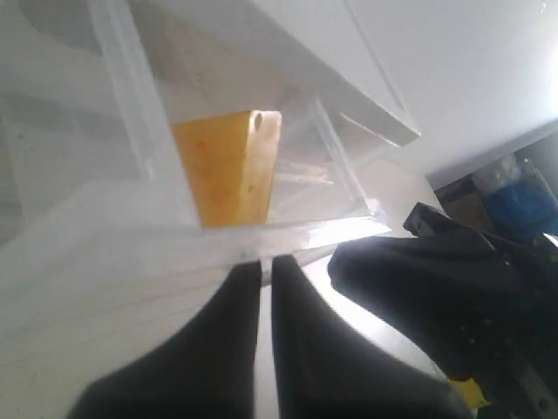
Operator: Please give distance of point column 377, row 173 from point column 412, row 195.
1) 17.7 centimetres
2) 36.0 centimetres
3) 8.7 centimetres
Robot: 2)
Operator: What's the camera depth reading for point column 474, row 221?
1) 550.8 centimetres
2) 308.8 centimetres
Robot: 2)
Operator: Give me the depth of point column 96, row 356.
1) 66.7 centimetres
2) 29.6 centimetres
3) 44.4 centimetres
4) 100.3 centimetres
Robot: 2)
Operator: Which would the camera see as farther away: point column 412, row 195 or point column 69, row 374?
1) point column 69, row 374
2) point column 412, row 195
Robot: 2)
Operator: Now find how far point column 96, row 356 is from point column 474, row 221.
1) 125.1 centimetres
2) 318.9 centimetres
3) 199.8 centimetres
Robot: 2)
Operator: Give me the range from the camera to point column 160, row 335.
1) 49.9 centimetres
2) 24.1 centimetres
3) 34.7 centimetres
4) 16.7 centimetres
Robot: 3)
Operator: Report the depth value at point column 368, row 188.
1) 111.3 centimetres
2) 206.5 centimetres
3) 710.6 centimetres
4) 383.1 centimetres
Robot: 1)
